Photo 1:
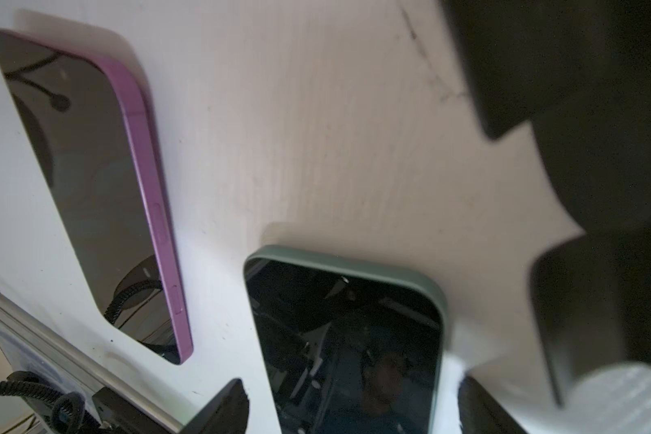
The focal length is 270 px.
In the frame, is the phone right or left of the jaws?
left
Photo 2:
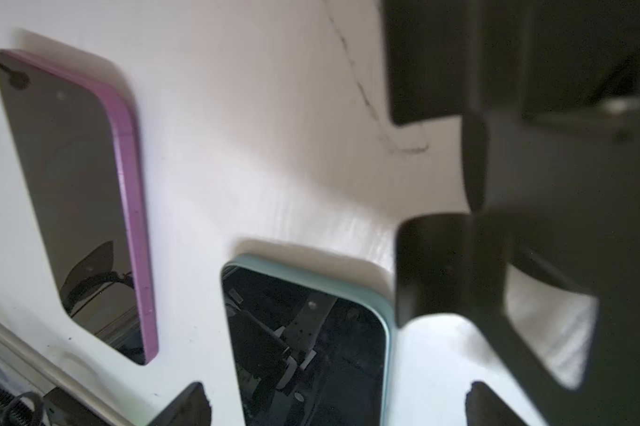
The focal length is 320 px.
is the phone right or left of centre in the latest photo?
left
